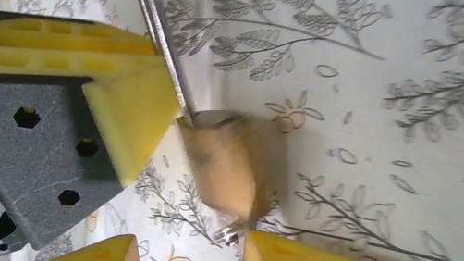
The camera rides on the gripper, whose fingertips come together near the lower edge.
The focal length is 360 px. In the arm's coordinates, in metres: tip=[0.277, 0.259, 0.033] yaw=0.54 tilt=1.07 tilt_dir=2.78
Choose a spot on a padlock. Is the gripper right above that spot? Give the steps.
Padlock: at (225, 164)
Going straight down, the gripper lands at: (240, 248)
Error right in the image ≈ 0.008 m, ignoring height (the point only appears left of the landing spot because of the viewpoint)
Error up in the image ≈ 0.022 m
Image right, in the arm's axes = (cos(yaw), sin(yaw)) = (cos(0.54), sin(0.54)) = (0.858, 0.514)
Image up, in the arm's axes = (-sin(yaw), cos(yaw)) = (-0.514, 0.858)
Move = error right · image right + error up · image up = 0.008 · (0.858, 0.514) + 0.022 · (-0.514, 0.858) = (-0.004, 0.023) m
New position = tip + move = (0.277, 0.259) + (-0.004, 0.023) = (0.273, 0.282) m
Length of the move = √((-0.004)² + 0.023²) = 0.023 m
Lined up (within 0.02 m)? 0.023 ≥ 0.02, so no
